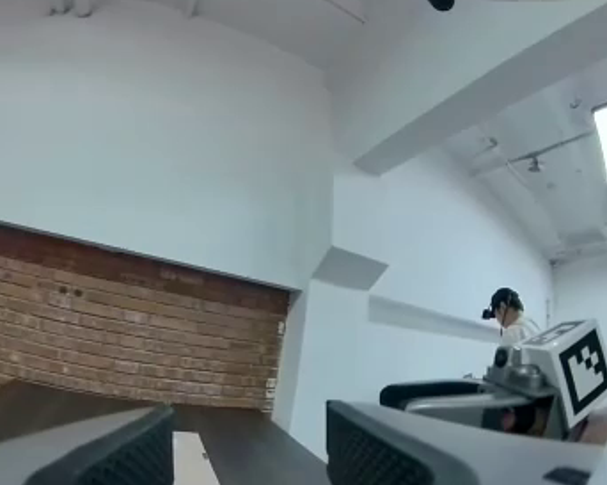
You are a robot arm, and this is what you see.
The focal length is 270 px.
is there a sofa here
No
Where in the image do you see the brick wall, and how far from the camera (in feet)?
(89, 324), 3.0 feet
